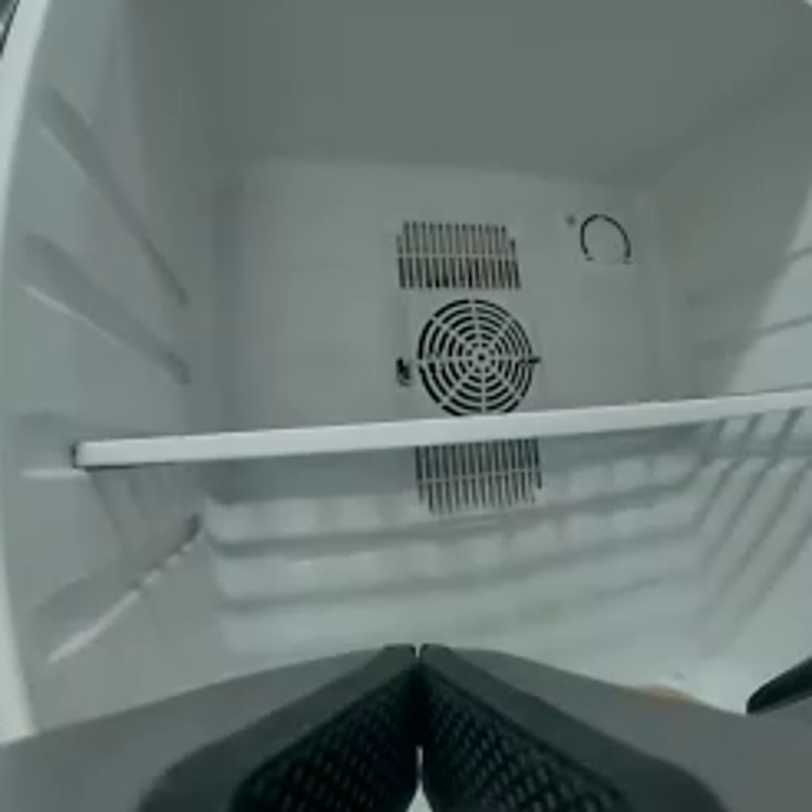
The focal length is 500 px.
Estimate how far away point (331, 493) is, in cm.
29.7
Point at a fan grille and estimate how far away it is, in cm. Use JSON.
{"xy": [480, 361], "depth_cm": 32.0}
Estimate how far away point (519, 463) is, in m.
0.331
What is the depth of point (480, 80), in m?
0.250
